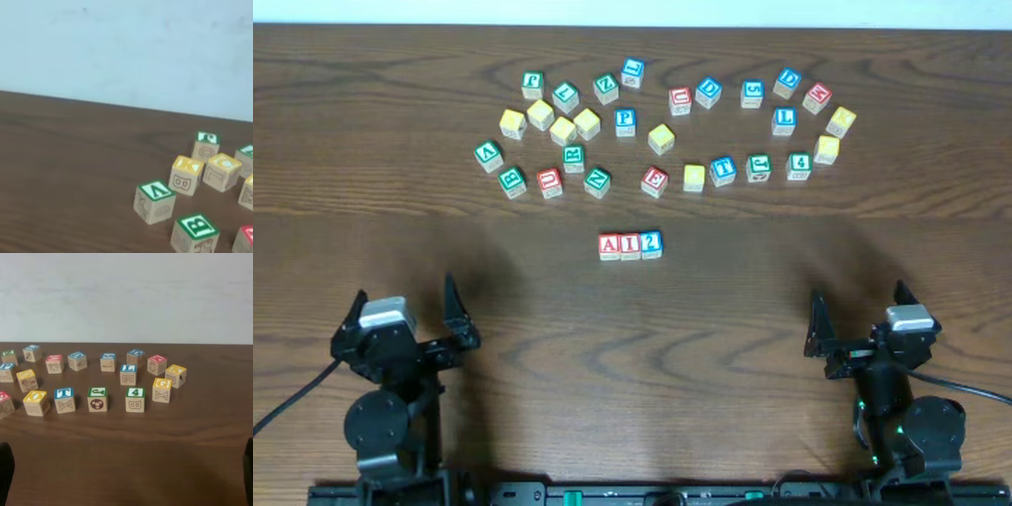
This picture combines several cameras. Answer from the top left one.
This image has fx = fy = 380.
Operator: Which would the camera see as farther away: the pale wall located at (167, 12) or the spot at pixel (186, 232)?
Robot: The pale wall located at (167, 12).
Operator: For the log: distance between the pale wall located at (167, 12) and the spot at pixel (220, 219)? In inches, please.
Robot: About 12.1 in.
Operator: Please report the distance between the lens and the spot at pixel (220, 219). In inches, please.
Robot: About 16.1 in.
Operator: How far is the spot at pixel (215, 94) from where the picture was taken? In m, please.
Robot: About 0.617 m.
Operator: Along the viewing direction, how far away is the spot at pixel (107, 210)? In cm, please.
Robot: About 40.2 cm.
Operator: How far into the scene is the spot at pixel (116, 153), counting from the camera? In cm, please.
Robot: About 50.3 cm.
